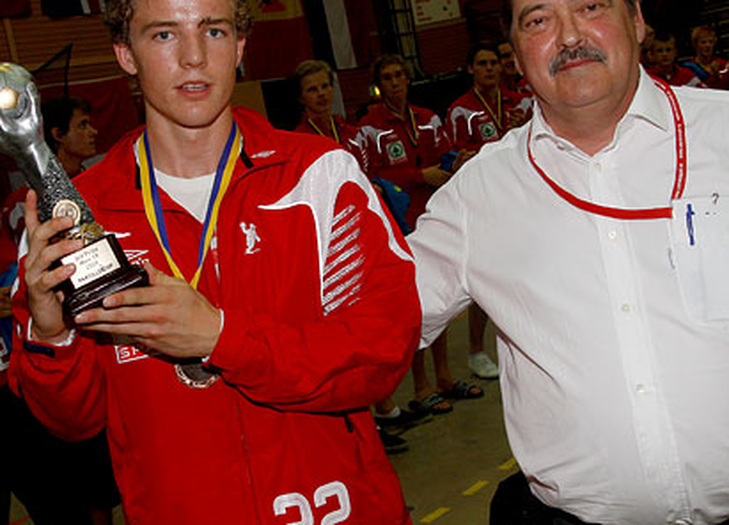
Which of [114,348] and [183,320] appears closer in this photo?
[183,320]

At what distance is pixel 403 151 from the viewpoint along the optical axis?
6.08 meters

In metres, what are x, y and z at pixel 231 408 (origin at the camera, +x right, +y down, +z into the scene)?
(-0.23, 0.25, 1.59)

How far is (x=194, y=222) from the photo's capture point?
167 cm

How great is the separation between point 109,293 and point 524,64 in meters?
0.93

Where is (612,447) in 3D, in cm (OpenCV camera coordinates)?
(45, 33, 164)

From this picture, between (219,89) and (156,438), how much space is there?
24.1 inches

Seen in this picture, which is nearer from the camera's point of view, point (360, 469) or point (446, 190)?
point (360, 469)

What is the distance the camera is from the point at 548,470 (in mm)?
1728

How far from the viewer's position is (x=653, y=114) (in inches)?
67.2

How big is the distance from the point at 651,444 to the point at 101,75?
1343 cm

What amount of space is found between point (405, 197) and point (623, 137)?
3588 millimetres

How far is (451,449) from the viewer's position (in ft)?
16.2

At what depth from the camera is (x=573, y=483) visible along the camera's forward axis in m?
1.69

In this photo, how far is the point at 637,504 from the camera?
1615 mm

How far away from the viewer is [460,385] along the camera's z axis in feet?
19.1

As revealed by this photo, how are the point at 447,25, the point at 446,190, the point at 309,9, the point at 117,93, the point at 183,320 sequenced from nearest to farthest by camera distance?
the point at 183,320 < the point at 446,190 < the point at 117,93 < the point at 309,9 < the point at 447,25

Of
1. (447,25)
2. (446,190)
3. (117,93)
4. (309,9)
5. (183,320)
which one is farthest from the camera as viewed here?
(447,25)

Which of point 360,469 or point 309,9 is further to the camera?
point 309,9

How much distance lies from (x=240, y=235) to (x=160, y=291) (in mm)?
292

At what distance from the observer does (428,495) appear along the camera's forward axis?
441cm

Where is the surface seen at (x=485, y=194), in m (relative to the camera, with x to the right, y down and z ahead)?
(0.24, -0.14, 1.87)

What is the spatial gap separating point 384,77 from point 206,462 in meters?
4.72
